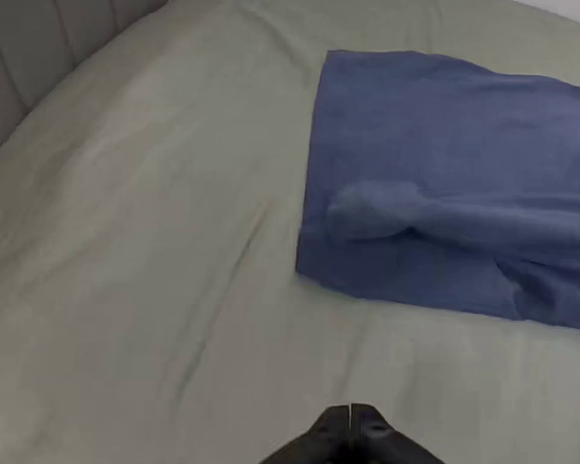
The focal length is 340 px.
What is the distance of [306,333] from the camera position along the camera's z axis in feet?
0.563

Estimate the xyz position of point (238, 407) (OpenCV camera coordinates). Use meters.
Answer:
(-0.027, 0.084, 0.151)

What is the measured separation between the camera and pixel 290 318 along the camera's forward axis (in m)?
0.178

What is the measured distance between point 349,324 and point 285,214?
0.086 metres

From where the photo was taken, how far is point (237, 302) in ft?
0.616

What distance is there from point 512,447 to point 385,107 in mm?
285

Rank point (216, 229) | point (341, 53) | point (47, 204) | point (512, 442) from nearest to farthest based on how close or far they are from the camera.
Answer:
point (512, 442), point (216, 229), point (47, 204), point (341, 53)

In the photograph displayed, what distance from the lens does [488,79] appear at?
1.100ft

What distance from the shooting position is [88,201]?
0.259m

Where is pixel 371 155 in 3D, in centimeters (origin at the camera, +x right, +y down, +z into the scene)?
(6.0, -5.9, 25.3)

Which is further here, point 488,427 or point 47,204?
point 47,204

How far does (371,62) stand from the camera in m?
0.362

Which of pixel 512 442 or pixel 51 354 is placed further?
pixel 51 354

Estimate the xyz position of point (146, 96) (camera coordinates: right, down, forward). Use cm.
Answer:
(-16.9, -15.7, 36.1)

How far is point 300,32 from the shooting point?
0.439 m

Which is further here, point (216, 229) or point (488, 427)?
point (216, 229)

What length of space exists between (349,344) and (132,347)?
4.81 inches

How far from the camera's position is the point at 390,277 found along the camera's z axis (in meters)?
0.185

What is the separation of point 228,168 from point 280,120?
0.071 meters

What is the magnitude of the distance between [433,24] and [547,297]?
49.1cm

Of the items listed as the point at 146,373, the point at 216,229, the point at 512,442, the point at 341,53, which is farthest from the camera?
the point at 341,53

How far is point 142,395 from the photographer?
0.523ft

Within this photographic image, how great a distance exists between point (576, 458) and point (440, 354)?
0.325 ft
